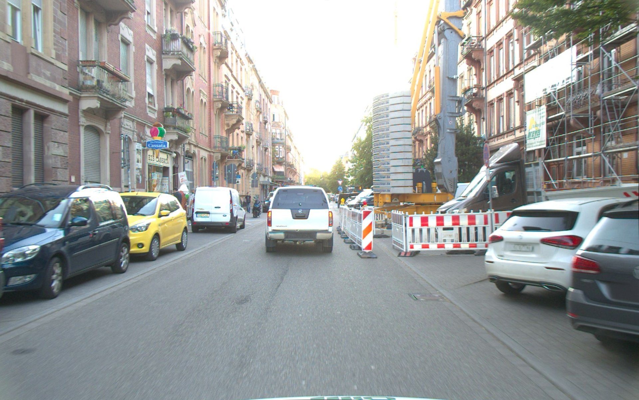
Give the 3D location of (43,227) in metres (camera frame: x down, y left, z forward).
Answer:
(0.43, 4.16, 7.95)

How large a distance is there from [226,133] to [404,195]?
79.3 feet

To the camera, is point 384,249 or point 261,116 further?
point 261,116

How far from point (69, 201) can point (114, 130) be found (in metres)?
12.2

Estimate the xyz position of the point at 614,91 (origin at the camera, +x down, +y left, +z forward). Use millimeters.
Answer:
(-3833, -11035, 20477)

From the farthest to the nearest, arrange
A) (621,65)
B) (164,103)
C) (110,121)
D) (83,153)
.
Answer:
(164,103) > (621,65) > (110,121) > (83,153)

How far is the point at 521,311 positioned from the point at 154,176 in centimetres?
2069

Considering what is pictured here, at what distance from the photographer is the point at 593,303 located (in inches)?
193

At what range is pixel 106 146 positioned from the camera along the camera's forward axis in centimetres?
1934

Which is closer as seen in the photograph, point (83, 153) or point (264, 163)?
point (83, 153)

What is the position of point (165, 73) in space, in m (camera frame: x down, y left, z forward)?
(-5.80, 7.89, 26.58)

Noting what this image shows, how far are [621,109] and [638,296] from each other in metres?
19.5

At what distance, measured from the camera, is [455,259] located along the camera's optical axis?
1297cm

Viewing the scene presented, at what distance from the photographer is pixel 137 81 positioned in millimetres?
22690

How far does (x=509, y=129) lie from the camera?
3519cm

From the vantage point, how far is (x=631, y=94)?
67.3 ft

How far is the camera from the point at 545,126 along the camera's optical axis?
26.8m

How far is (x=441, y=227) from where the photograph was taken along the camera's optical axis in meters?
16.6

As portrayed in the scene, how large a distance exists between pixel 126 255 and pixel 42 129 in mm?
6655

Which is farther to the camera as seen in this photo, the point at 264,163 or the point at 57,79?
the point at 264,163

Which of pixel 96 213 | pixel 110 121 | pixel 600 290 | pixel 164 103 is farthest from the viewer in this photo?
pixel 164 103

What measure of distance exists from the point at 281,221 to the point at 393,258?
3.00 meters

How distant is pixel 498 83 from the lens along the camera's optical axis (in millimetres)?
37068
